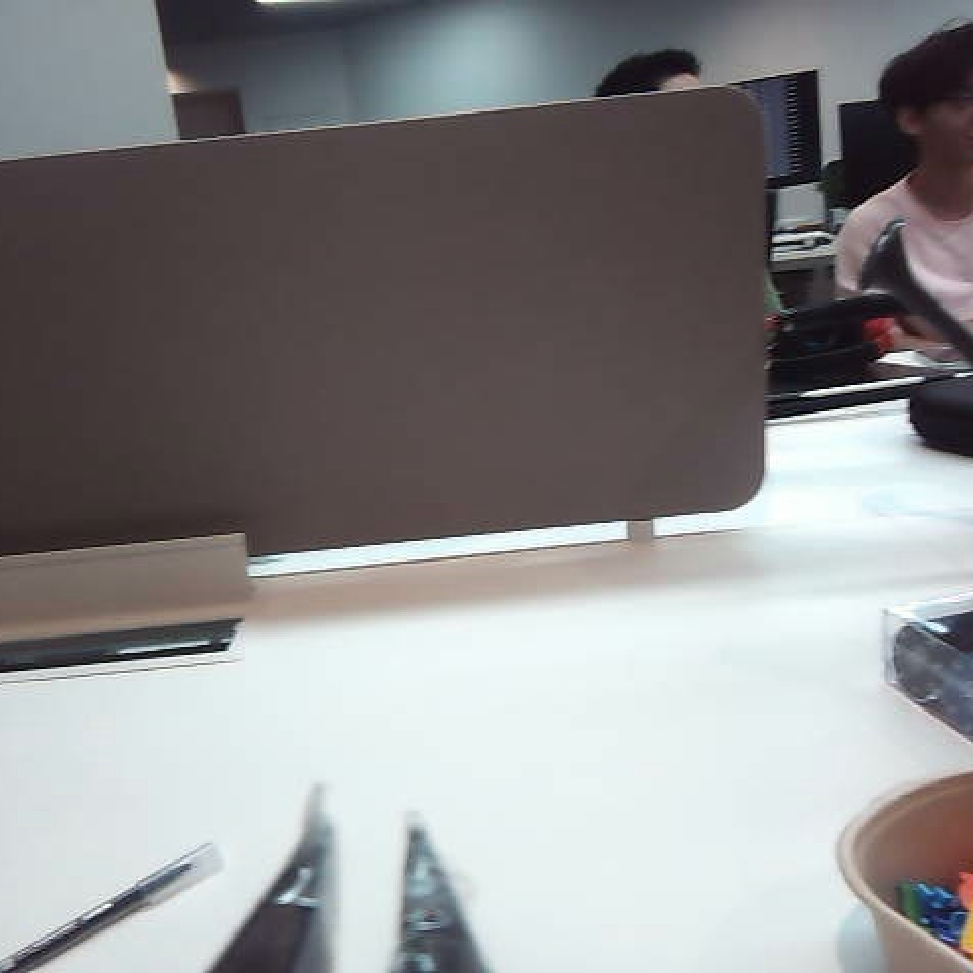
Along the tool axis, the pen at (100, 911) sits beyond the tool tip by 7in.
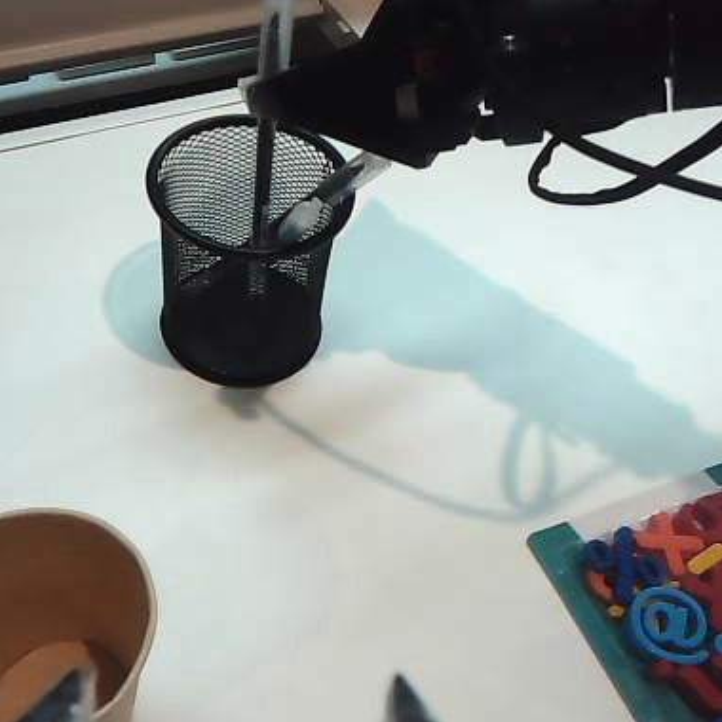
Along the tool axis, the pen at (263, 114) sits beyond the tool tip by 11in.
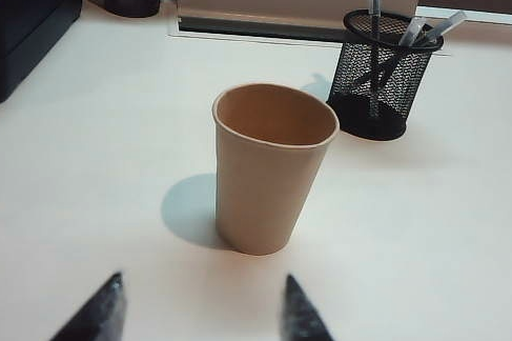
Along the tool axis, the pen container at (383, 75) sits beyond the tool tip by 13in.
